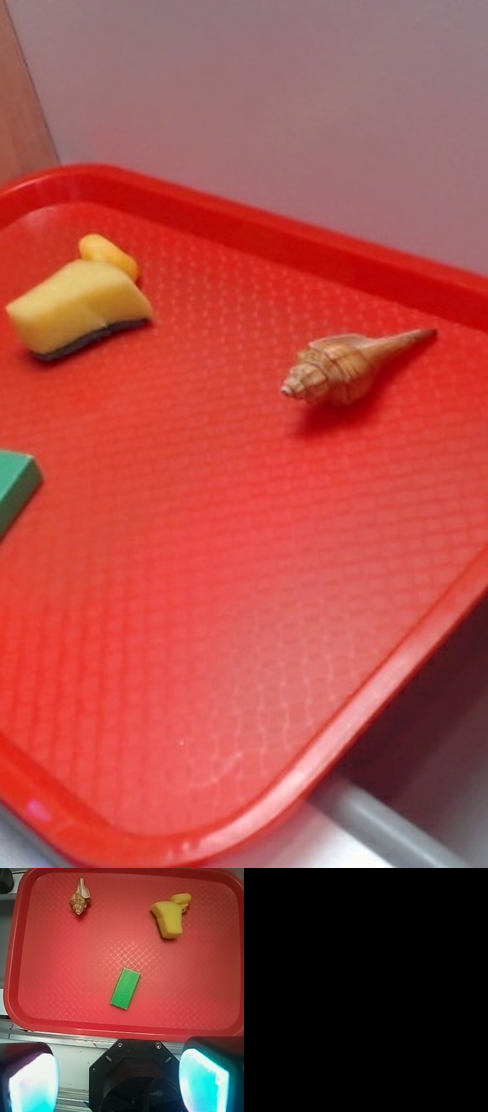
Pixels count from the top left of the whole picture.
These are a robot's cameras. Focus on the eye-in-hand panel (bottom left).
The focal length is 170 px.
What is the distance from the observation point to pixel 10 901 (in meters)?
0.283

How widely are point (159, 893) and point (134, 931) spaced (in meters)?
0.082

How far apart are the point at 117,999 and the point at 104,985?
1.24 inches

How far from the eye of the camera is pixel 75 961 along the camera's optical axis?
268mm

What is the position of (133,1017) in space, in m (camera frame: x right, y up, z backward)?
(0.017, -0.043, -0.264)

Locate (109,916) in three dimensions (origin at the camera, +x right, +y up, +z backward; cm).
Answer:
(-2.0, 12.2, -27.7)

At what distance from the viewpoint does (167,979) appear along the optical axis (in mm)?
272

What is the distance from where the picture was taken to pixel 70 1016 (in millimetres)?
260

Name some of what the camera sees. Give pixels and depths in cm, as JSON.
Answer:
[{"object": "shell", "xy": [80, 898], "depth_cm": 25.9}]

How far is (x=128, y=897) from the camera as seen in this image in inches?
11.06

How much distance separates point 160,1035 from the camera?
24.7 centimetres

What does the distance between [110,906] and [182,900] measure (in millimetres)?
115

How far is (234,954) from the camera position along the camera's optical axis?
280 mm

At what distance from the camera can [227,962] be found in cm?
27.8

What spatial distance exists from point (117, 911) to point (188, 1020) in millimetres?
212
